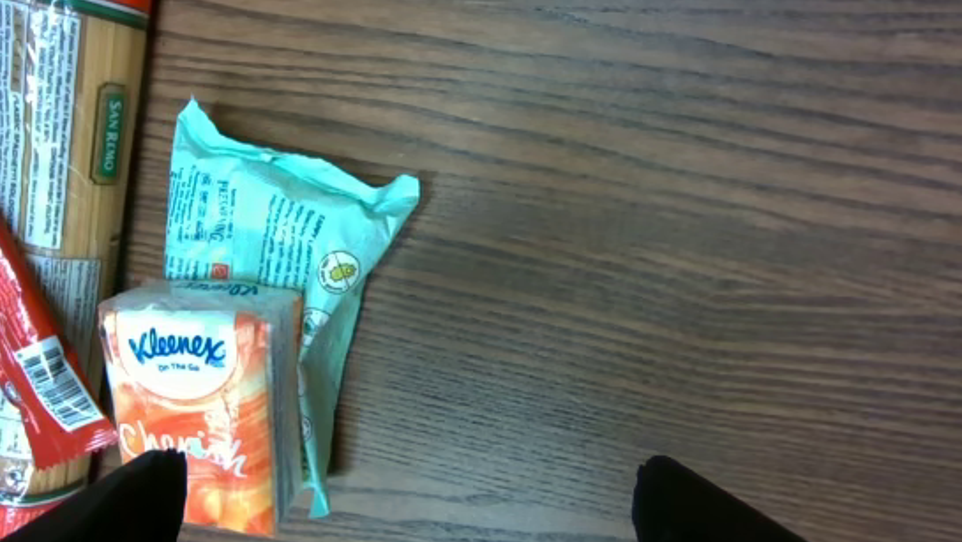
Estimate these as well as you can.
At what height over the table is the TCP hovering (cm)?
10.3
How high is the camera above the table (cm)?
18.6
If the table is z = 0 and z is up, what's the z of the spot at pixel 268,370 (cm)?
5.0
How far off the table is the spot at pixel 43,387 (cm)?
4.0
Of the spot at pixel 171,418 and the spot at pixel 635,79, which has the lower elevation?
spot at pixel 635,79
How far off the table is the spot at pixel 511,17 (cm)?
0.0
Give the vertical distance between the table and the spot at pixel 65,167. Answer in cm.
2.7
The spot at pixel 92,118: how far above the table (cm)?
2.2
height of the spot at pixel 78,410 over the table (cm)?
3.7
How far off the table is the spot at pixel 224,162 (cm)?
2.5
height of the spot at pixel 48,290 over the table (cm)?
2.8
